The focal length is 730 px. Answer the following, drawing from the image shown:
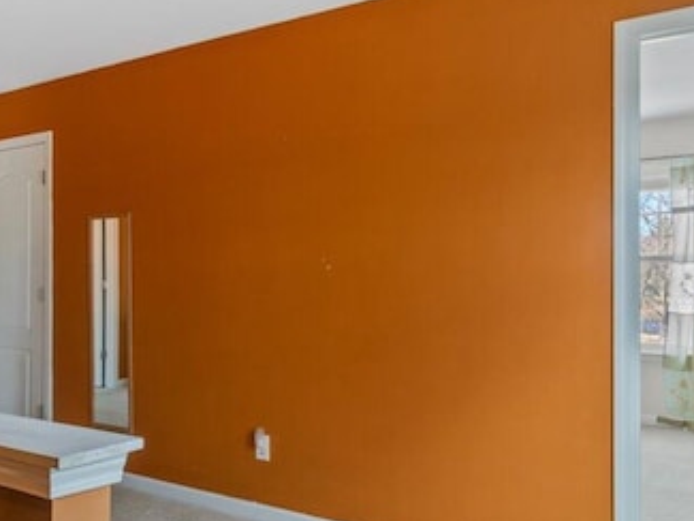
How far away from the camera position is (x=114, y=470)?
1.10 meters

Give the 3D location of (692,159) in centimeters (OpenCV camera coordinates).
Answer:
(257, -75, 607)

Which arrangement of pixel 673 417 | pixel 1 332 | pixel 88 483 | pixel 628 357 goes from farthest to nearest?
pixel 673 417 → pixel 1 332 → pixel 628 357 → pixel 88 483

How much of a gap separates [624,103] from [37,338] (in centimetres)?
351

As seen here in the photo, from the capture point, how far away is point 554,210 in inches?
114

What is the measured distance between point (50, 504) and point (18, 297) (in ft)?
12.9

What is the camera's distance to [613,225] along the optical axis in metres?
2.78

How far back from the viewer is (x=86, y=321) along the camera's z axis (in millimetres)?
4183

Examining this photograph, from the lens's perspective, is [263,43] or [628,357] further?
[263,43]

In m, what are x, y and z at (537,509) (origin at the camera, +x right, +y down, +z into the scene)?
(0.71, 0.95, 2.87)

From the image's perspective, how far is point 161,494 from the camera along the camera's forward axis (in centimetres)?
380

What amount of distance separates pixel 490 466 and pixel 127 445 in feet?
6.95

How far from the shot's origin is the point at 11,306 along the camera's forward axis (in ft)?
15.1

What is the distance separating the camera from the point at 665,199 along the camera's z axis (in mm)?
6270

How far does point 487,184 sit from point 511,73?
0.43 meters

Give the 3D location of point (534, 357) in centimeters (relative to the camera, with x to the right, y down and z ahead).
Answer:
(70, 37, 290)

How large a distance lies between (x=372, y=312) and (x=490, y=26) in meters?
1.24

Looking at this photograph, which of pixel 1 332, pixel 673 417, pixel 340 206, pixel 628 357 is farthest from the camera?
pixel 673 417

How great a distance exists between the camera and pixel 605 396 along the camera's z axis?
278 cm

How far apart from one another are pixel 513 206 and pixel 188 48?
191 centimetres

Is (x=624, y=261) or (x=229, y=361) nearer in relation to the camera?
(x=624, y=261)

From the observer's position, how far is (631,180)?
9.13 feet
